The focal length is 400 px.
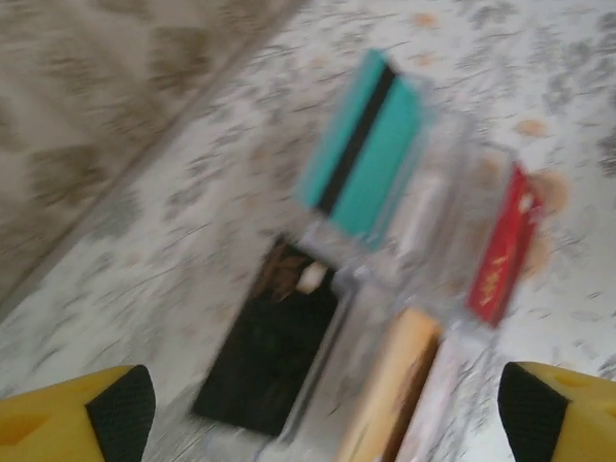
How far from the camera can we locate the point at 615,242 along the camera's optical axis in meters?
0.235

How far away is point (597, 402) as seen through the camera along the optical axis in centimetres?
6.7

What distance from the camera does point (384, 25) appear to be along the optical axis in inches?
13.37

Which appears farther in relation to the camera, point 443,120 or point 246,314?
point 443,120

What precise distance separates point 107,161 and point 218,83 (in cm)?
12.3

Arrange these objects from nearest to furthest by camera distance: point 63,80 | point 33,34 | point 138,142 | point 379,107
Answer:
point 379,107
point 33,34
point 63,80
point 138,142

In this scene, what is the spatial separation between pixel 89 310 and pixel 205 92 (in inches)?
8.47

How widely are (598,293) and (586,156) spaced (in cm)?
9.1

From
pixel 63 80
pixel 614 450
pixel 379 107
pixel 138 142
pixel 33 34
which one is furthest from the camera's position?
pixel 138 142

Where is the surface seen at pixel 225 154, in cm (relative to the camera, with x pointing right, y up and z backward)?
(-6.9, 6.4, -34.0)

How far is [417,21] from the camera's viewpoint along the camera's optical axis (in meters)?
0.331

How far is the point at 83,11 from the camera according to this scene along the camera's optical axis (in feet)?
0.933

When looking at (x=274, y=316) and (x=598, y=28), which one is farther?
(x=598, y=28)

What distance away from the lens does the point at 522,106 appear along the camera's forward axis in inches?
11.05

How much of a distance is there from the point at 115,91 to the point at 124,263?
14.2cm

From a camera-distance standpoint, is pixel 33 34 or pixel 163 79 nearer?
pixel 33 34

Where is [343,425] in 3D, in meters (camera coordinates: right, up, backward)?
(0.022, -0.119, -0.244)

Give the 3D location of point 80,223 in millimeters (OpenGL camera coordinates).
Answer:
(-203, 7, -362)

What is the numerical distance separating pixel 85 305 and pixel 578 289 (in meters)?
0.355

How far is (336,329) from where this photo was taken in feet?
0.616

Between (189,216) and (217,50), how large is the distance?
6.49 inches

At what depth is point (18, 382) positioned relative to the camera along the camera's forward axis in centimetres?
32.1

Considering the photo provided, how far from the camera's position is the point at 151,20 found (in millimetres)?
319
